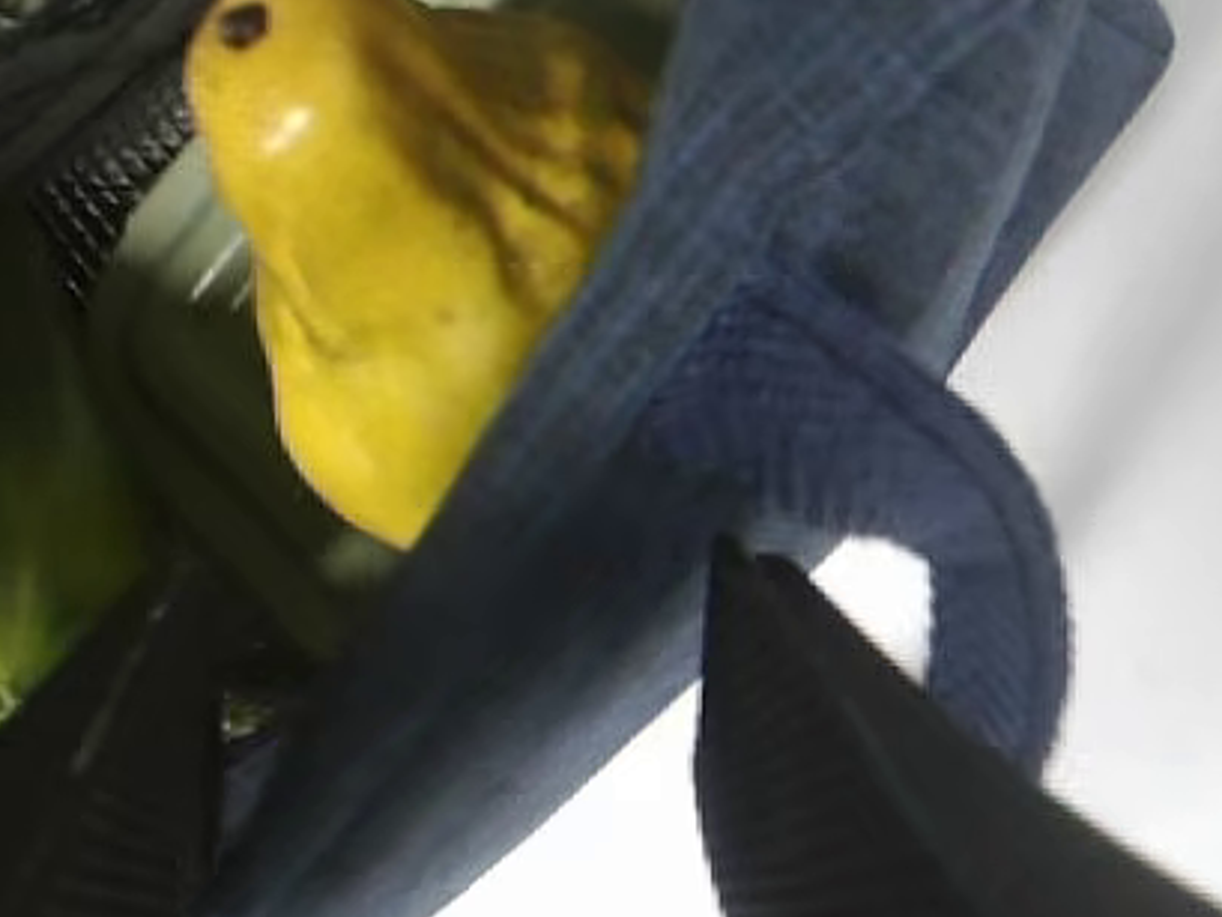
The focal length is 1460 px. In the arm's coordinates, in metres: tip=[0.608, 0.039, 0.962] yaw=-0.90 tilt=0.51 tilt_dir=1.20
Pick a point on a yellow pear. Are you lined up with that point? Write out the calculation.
Yellow pear: at (425, 165)
Where the gripper would land: (468, 660)
Offset right in the picture ~ -0.009 m
Offset up in the picture ~ 0.044 m
Picture right, in the arm's axes = (cos(yaw), sin(yaw)) = (cos(-0.90), sin(-0.90)) = (0.622, -0.783)
Picture up, in the arm's axes = (-sin(yaw), cos(yaw)) = (0.783, 0.622)
Move = offset right * picture right + offset up * picture up = -0.009 * (0.622, -0.783) + 0.044 * (0.783, 0.622) = (0.029, 0.034) m
New position = tip + move = (0.608, 0.039) + (0.029, 0.034) = (0.637, 0.073) m
Distance to move = sqrt(0.029**2 + 0.034**2) = 0.045 m
Lined up (within 0.02 m)? 0.045 >= 0.02, so no
